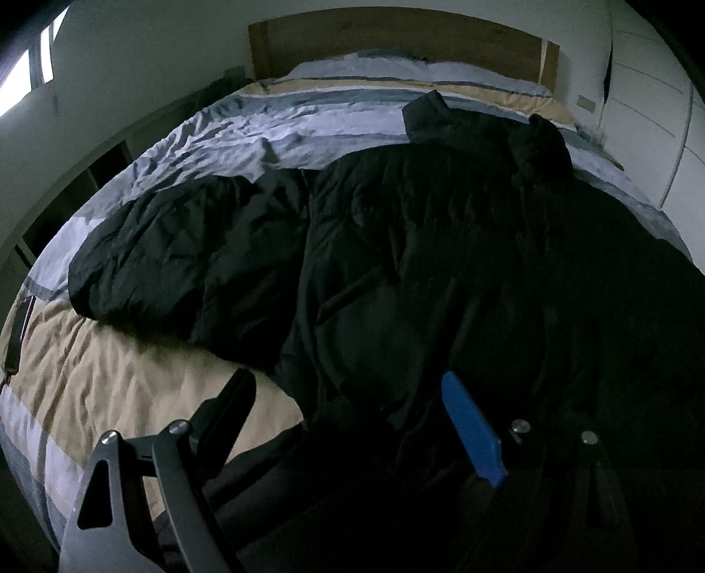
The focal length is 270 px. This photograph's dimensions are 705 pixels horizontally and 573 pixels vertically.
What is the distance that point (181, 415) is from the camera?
0.16m

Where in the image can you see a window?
(17, 83)

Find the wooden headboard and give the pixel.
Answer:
(396, 35)

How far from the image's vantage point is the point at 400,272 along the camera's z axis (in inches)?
6.74

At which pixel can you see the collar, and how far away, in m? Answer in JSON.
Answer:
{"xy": [484, 128], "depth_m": 0.309}

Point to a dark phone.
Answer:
[19,318]

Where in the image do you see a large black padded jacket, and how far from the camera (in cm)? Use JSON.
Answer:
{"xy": [419, 264], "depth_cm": 17.5}

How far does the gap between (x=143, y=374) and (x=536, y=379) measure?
27.5 centimetres

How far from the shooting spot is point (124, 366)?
0.579ft

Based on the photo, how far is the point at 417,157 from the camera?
0.840 feet

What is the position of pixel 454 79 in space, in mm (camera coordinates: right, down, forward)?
(492, -1003, 870)

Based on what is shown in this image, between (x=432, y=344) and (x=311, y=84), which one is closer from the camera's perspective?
(x=432, y=344)

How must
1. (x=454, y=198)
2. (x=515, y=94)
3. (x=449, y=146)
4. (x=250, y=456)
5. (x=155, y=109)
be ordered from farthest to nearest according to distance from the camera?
1. (x=155, y=109)
2. (x=515, y=94)
3. (x=449, y=146)
4. (x=454, y=198)
5. (x=250, y=456)

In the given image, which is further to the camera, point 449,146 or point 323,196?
point 449,146

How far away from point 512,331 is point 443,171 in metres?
0.20

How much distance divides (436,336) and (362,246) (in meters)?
0.09

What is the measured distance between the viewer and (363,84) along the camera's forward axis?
2.947ft

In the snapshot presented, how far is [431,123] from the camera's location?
339 millimetres

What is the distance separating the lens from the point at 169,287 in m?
0.17

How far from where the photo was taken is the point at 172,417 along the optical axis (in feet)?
0.51

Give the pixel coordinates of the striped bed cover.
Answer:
[110, 375]

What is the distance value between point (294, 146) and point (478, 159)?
331mm

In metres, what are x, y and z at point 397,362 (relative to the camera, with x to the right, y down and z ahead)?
(0.022, 0.029, 0.118)
